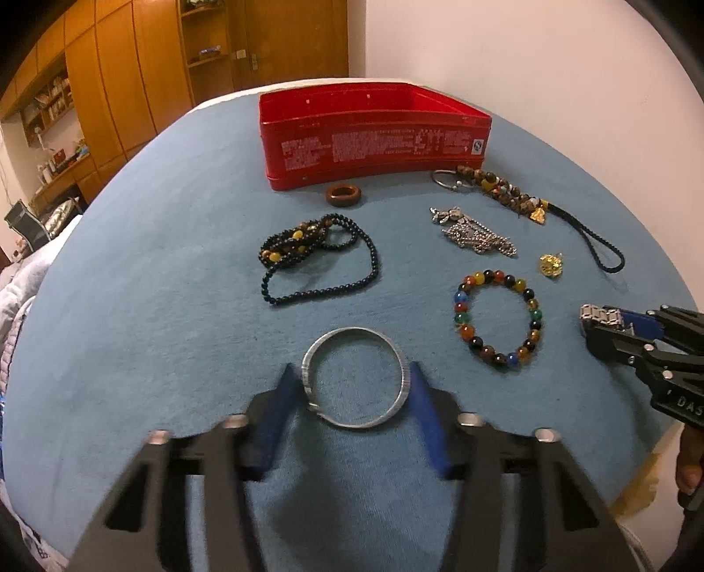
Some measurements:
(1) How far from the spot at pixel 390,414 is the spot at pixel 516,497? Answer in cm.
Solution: Approx. 7.6 cm
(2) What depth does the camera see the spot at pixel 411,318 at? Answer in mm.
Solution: Approx. 142 mm
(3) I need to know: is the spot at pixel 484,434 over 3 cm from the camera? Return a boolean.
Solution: True
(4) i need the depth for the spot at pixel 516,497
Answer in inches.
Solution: Approx. 3.1 in
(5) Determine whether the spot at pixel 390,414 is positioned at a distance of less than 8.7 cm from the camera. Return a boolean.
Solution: False
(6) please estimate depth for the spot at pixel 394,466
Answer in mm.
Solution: Approx. 97 mm
